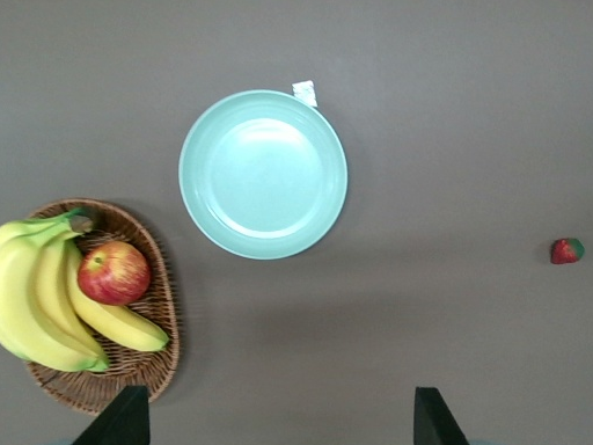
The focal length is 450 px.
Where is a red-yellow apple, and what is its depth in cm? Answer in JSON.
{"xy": [114, 272], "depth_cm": 50.4}
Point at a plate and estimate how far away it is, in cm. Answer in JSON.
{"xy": [263, 162], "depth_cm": 54.4}
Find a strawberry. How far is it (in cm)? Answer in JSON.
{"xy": [566, 250], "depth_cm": 53.0}
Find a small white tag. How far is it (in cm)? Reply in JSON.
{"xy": [304, 90], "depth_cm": 53.5}
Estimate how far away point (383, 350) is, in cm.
57.7
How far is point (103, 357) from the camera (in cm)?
54.1
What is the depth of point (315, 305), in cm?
57.2
